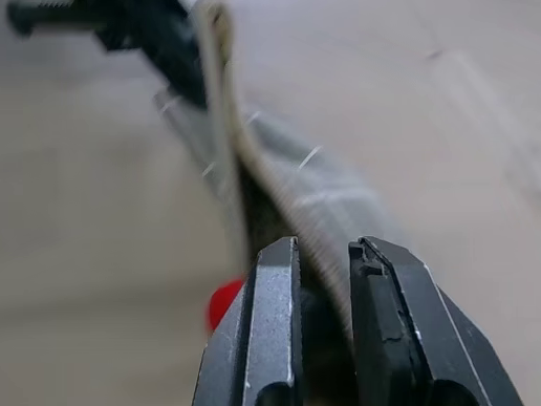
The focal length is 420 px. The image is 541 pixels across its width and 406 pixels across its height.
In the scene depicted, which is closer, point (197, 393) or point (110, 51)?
point (197, 393)

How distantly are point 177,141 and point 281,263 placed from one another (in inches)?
7.36

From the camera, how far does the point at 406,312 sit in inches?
2.63

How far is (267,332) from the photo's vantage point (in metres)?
0.07

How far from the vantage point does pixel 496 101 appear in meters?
0.35

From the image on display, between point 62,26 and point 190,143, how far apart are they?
86mm

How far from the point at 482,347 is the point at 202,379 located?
4.3cm

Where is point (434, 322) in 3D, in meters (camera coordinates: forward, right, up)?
(0.064, 0.026, -0.019)

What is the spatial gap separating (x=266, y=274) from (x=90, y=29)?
20.5 cm

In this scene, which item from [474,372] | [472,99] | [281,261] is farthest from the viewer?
[472,99]

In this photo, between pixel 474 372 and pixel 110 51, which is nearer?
pixel 474 372

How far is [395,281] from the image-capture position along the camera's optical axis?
73 mm

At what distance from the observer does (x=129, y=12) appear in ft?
0.71

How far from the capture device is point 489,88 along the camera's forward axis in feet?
1.18

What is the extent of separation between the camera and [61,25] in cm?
21.4

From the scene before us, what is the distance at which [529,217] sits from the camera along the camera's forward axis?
288 mm

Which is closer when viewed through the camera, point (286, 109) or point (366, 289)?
point (366, 289)

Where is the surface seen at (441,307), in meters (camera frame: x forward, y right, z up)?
(0.067, 0.028, -0.017)

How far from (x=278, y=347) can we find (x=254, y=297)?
0.037ft

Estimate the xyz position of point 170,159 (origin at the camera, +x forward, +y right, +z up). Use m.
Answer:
(0.243, -0.058, 0.025)

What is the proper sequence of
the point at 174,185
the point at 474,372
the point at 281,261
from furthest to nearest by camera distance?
the point at 174,185
the point at 281,261
the point at 474,372

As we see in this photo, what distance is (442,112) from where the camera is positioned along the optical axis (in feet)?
1.07
